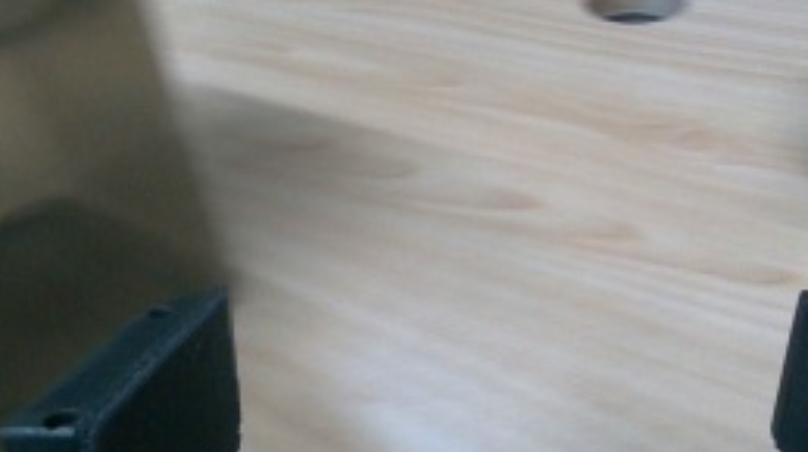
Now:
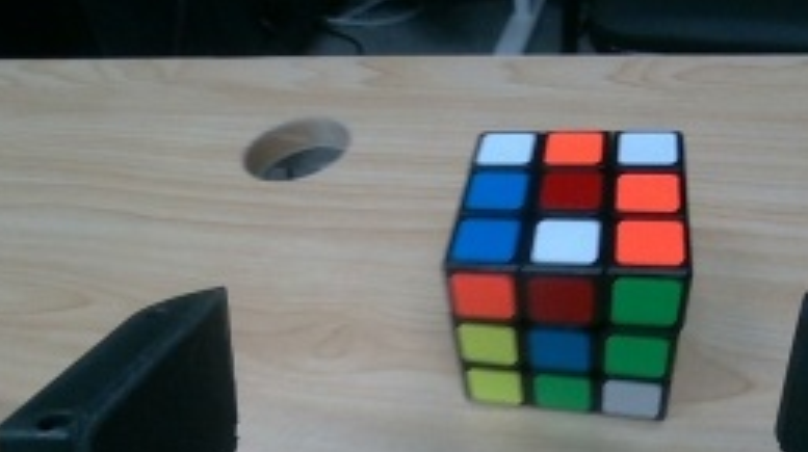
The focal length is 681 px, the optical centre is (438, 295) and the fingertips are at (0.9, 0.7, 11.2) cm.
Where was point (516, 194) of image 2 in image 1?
out of view
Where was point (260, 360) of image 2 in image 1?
[626, 141]
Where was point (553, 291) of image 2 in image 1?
out of view
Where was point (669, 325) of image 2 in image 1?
out of view
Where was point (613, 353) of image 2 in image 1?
out of view
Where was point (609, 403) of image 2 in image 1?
out of view
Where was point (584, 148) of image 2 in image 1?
out of view
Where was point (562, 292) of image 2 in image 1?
out of view
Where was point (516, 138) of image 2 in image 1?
out of view
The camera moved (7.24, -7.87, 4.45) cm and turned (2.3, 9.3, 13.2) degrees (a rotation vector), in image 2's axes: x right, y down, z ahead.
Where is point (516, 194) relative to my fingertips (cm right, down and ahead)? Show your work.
In image 1: out of view, so can't triangulate
Depth ~ 17.0 cm
Right of the camera = (x - centre x) * depth / focal length = (516 - 438) * 17.0 / 681 = 1.9 cm
Down from the camera = (y - centre y) * depth / focal length = (194 - 295) * 17.0 / 681 = -2.5 cm
Offset = (right, down, depth) - fingertips = (1.9, -2.5, 17.0) - (0.9, 0.7, 11.2) = (1.0, -3.2, 5.8) cm
Between the fingers? no
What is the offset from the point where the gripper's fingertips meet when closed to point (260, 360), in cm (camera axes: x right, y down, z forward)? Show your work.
In image 1: (626, 141)
Lens distortion: small
Corrected for the turn = (626, 141) rotated by (-2.3, -9.3, -13.2) degrees = (476, 148)
Parallax in x = 476 - 260 = 216 px
Pixels from centre = 476 - 438 = 38 px
Depth = (focal length * move right - pixels from centre * move ahead) / parallax = (681 * 7.24 - 38 * 4.45) / 216 = (4930.44 - 169.1) / 216 = 4761.34 / 216 = 22.0 cm
Right of the camera = (x - centre x) * depth / focal length = (260 - 438) * 22.0 / 681 = -5.8 cm
Down from the camera = (y - centre y) * depth / focal length = (360 - 295) * 22.0 / 681 = 2.1 cm
Offset = (right, down, depth) - fingertips = (-5.8, 2.1, 22.0) - (0.9, 0.7, 11.2) = (-6.7, 1.4, 10.8) cm
Between the fingers? no
